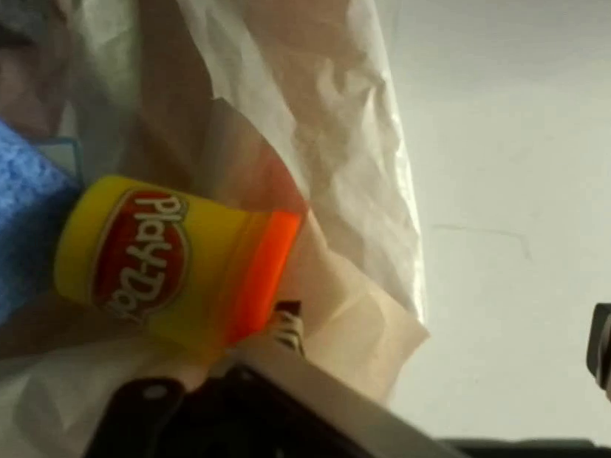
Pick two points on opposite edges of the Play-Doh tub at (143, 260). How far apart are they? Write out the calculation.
True span ≈ 3.6 cm
Opposite edges: (147, 326), (193, 195)
Apparent span = sqrt((193 - 147)^2 + (326 - 195)^2) = 139 px
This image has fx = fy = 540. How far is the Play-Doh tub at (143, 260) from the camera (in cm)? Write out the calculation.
Distance = focal length * true span / apparent span = 540 * 3.6 / 139 = 14.0 cm
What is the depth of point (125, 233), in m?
0.135
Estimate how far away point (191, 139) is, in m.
0.171
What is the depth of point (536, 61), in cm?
19.8
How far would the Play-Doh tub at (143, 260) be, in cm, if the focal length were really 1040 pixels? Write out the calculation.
Distance = focal length * true span / apparent span = 1040 * 3.6 / 139 = 26.9 cm
